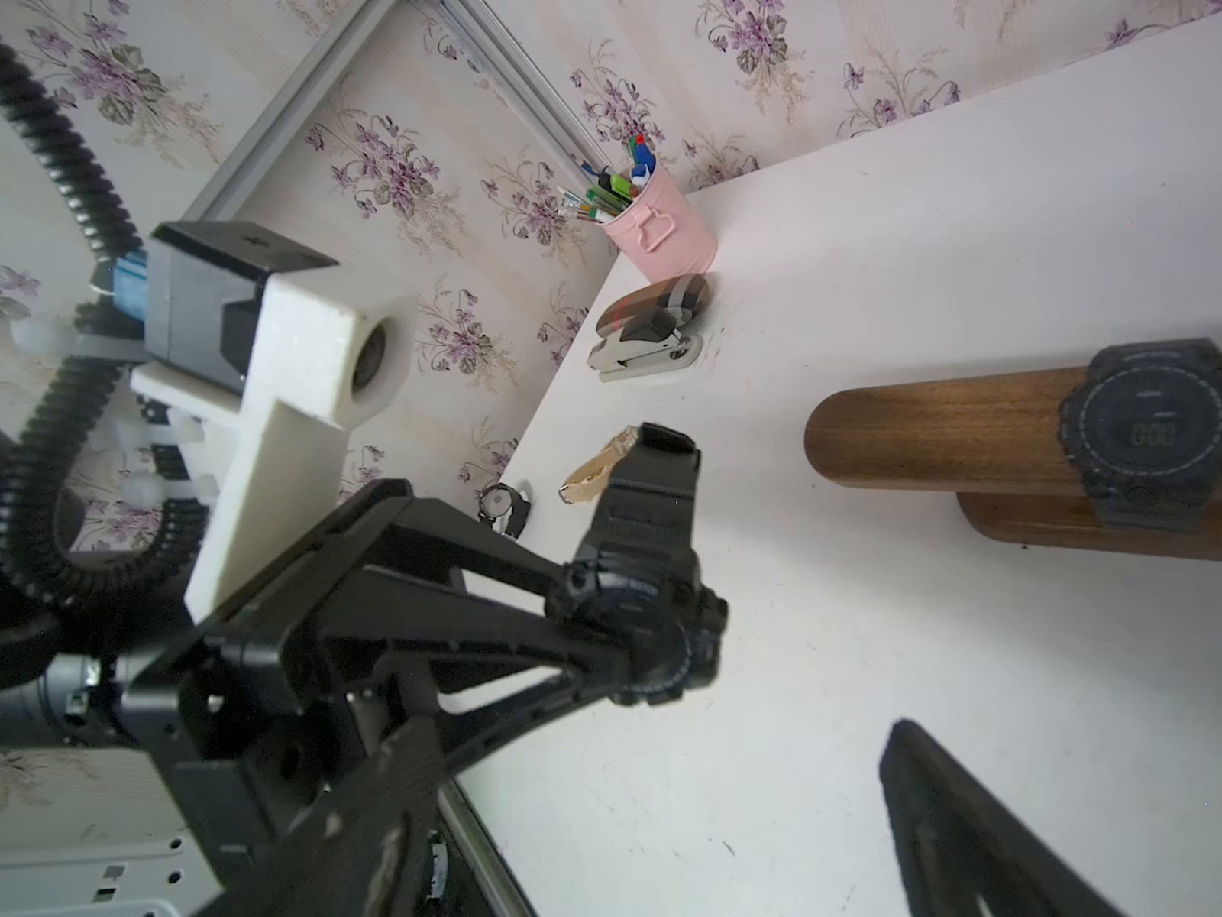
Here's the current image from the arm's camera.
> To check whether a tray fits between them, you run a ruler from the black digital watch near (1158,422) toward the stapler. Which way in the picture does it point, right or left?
left
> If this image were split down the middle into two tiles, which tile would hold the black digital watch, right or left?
right
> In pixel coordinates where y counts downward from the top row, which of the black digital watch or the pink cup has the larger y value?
the black digital watch
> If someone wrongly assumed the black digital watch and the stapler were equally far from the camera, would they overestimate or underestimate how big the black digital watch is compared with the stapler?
overestimate
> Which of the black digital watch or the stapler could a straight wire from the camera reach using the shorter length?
the black digital watch
